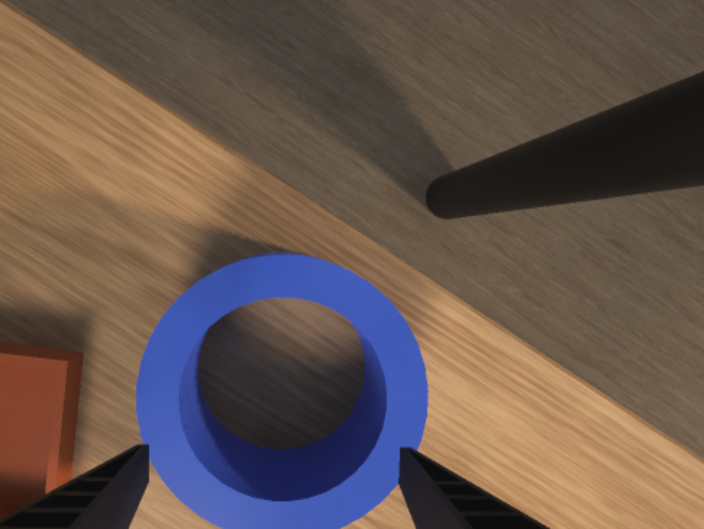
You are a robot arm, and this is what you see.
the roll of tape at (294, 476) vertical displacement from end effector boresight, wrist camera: 3.3 cm down
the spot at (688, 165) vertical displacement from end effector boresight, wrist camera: 11.9 cm up
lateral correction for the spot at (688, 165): 31.9 cm right
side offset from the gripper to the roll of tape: 0.7 cm right
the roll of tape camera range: 21.1 cm
